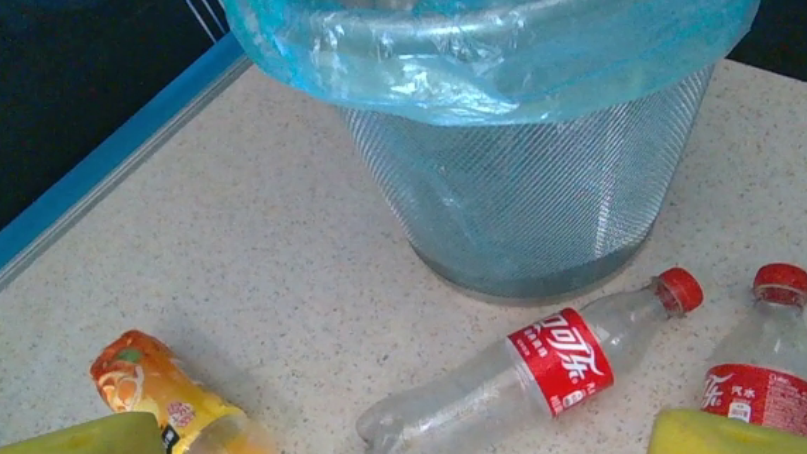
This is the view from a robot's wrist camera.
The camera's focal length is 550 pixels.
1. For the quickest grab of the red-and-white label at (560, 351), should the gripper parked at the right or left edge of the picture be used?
Right
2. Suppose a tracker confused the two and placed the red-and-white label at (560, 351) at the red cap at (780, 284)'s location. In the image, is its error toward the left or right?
Right
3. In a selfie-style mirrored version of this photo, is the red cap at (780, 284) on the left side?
Yes
